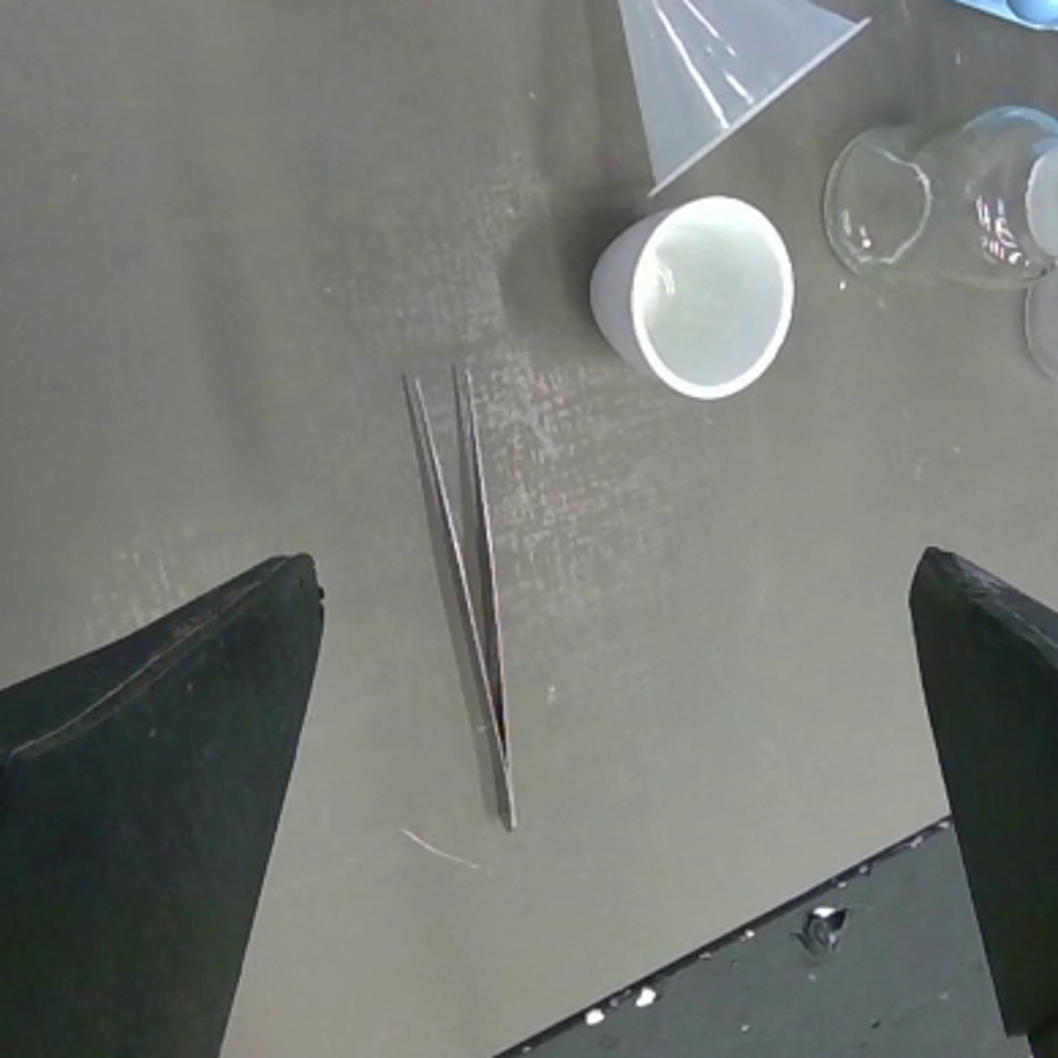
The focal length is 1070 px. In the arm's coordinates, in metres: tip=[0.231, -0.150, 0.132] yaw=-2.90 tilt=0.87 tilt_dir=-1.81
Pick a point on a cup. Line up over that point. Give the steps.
Cup: pixel (694, 297)
Where the gripper would land: (376, 470)
Gap right in the image ≈ 0.079 m
Gap up in the image ≈ 0.040 m
Image right, in the arm's axes = (cos(yaw), sin(yaw)) = (cos(-2.90), sin(-2.90)) = (-0.971, -0.239)
Image up, in the arm's axes = (-sin(yaw), cos(yaw)) = (0.239, -0.971)
Move = gap right * image right + gap up * image up = 0.079 * (-0.971, -0.239) + 0.040 * (0.239, -0.971) = (-0.067, -0.058) m
New position = tip + move = (0.231, -0.150) + (-0.067, -0.058) = (0.164, -0.208) m
Distance to move = sqrt((-0.067)^2 + (-0.058)^2) = 0.089 m
Lined up already (within 0.02 m)? 0.089 >= 0.02, so no
